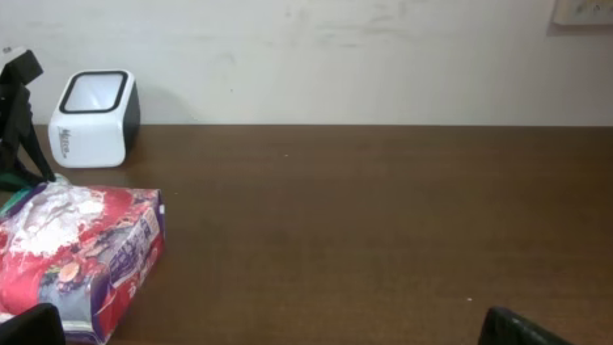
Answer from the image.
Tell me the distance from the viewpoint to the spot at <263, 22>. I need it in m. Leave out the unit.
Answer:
0.562
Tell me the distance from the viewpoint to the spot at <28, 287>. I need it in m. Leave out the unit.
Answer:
0.260
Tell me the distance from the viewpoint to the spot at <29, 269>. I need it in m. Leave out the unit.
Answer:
0.267
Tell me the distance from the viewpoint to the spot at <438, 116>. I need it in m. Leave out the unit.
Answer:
0.636
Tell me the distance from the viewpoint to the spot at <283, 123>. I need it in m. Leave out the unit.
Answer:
0.634
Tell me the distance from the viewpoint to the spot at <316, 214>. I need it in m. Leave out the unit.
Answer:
0.430
